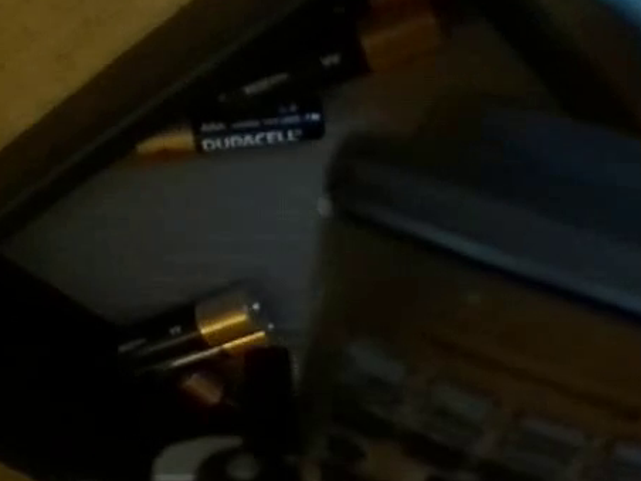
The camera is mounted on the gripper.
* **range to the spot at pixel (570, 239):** 90 millimetres
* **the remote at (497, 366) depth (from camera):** 101 millimetres
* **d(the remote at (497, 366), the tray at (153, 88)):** 104 millimetres
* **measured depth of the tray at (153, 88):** 185 millimetres
